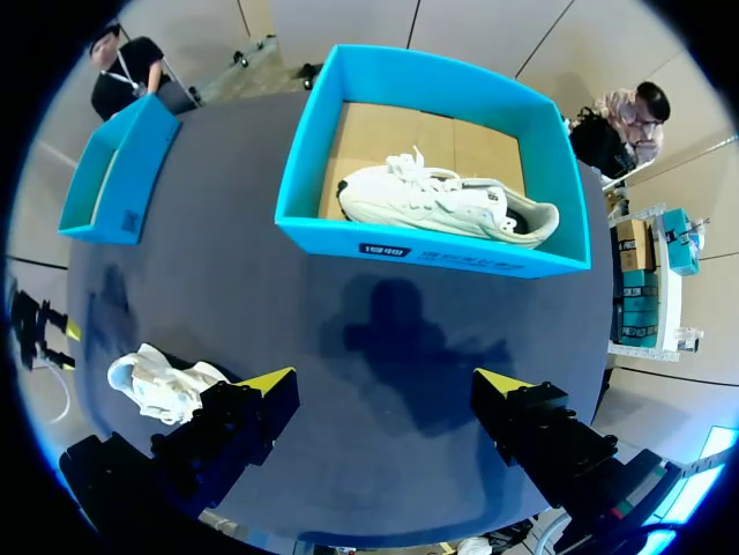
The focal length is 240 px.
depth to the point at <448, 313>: 0.352 metres.
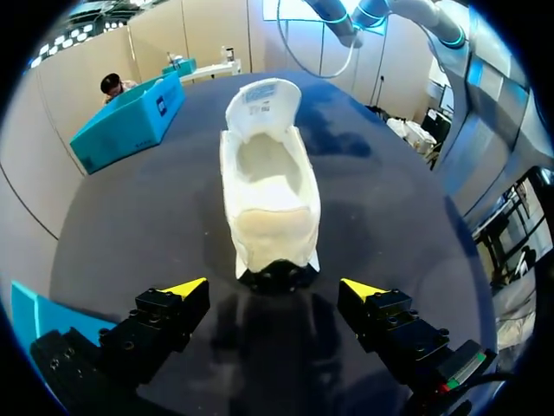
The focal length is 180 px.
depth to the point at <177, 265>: 0.205 metres.
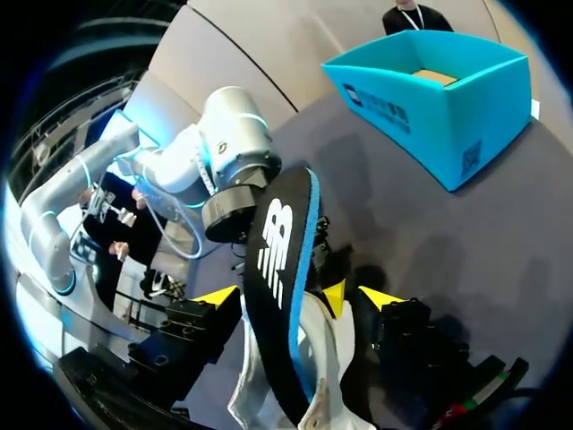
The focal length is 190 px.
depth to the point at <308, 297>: 0.164 metres.
